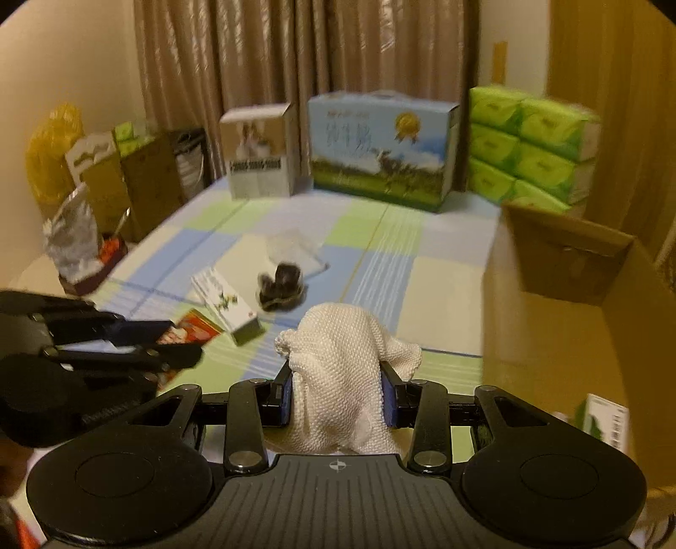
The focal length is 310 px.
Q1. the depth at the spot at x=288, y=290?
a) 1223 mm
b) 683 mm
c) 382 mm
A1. c

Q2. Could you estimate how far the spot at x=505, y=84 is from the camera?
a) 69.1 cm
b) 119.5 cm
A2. a

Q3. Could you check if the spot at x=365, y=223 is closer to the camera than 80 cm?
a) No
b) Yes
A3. b

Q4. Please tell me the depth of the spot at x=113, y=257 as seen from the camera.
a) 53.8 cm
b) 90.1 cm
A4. b

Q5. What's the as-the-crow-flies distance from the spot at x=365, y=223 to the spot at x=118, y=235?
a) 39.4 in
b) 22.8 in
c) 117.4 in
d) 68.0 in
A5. a

